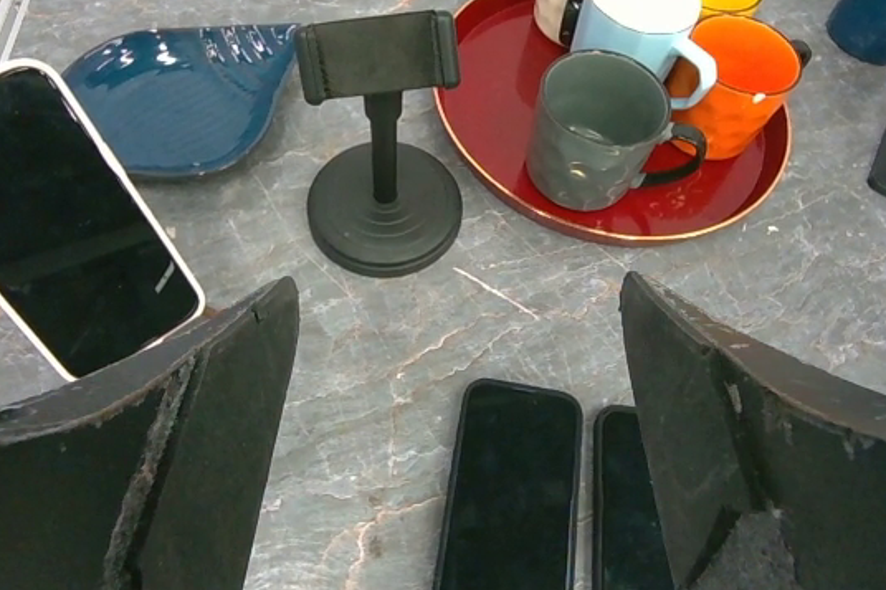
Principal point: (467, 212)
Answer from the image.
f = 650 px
How far is the black phone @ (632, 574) from the fingertips along the camera's axes (x right, y down, z forward)? Express x, y, z in centimetres as the signed offset from the fingertips to it.
(9.4, 18.3, 20.8)
